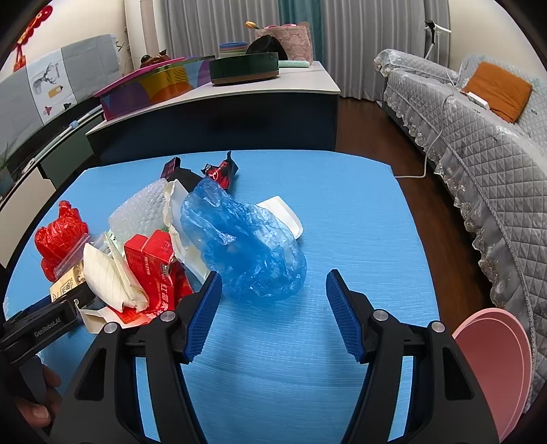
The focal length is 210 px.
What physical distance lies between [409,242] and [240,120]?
0.286 m

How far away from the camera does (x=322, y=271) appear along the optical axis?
0.172 meters

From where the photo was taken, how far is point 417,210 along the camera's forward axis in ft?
2.118

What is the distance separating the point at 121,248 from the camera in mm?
198

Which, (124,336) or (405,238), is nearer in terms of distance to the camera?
(124,336)

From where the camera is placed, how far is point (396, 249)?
0.178m

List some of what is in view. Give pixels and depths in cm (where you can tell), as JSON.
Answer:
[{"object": "low white-topped table", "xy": [240, 88], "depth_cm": 28.5}, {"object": "grey quilted sofa", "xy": [479, 136]}, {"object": "blue table", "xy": [359, 239], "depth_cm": 19.1}, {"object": "red carton", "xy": [154, 263], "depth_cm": 14.3}, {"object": "crumpled blue plastic bag", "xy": [246, 246], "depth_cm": 12.9}, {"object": "pink basin", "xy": [492, 369]}]

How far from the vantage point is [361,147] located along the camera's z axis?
0.985m

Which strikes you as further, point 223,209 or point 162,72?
point 162,72

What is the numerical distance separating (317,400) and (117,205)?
1.141 ft

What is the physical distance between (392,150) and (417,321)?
109.4 centimetres

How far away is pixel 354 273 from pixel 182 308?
13.9cm

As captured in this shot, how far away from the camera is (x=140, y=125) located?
0.317 m

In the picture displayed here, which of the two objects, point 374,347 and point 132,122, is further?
point 132,122

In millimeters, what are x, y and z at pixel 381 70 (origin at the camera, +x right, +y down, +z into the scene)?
(800, -1142, 1086)

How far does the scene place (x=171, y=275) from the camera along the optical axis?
14.7 cm

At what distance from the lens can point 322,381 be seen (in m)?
0.111

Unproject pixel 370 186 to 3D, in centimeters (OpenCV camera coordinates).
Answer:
(12.3, -4.7, 24.4)
